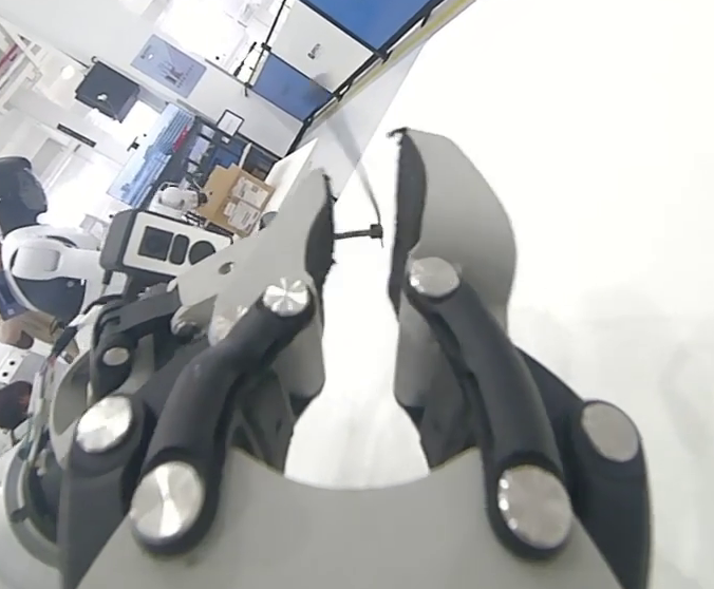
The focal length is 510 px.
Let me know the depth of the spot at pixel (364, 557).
around 0.062 metres
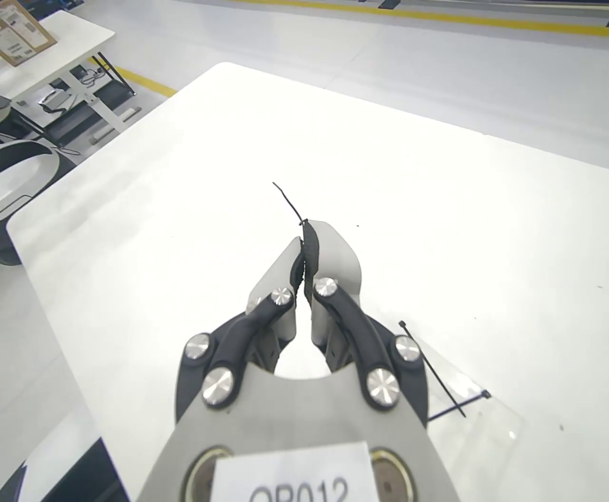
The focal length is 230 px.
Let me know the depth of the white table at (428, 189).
around 0.286 metres
